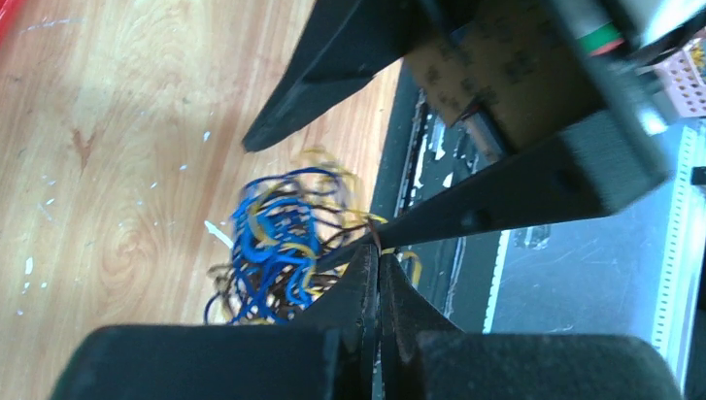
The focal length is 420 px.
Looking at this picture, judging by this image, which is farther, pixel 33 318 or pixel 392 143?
pixel 392 143

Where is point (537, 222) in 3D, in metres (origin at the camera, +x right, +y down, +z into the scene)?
(0.048, 0.006, 0.106)

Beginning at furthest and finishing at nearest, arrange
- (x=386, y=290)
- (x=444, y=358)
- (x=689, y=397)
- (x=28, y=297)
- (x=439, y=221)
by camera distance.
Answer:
(x=689, y=397) > (x=28, y=297) > (x=439, y=221) > (x=386, y=290) > (x=444, y=358)

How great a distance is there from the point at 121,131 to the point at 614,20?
27.1 centimetres

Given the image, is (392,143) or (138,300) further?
(392,143)

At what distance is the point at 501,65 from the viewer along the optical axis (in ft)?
0.377

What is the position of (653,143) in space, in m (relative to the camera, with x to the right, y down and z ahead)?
(0.063, -0.012, 0.084)

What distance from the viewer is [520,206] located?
0.354ft

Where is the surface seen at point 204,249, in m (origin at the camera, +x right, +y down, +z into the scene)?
(-0.101, 0.034, 0.293)

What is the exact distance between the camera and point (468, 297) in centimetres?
40.2

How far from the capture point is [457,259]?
395 mm

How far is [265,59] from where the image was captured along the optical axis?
30.9cm

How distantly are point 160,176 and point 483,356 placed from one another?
283 millimetres

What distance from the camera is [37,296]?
252 millimetres

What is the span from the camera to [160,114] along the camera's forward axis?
0.279 m

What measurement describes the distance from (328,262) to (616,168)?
0.344ft

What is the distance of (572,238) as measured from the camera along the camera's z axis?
1.562ft

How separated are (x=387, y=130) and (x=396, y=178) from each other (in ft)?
0.138

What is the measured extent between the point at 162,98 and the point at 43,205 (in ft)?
0.304

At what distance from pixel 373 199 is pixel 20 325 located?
0.804 feet

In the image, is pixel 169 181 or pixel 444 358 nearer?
pixel 444 358

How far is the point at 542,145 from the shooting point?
0.094 m

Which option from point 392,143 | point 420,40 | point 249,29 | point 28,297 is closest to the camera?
point 420,40
